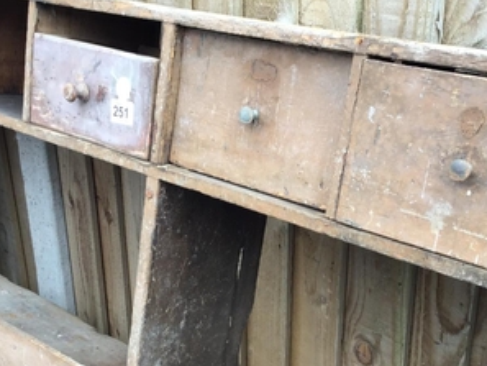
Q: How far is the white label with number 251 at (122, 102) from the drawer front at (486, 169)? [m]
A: ~0.547 m
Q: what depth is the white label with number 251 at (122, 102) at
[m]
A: ~1.616 m
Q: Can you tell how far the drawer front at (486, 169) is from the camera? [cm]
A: ~130.0 cm
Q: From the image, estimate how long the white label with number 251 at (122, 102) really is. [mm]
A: ~62 mm
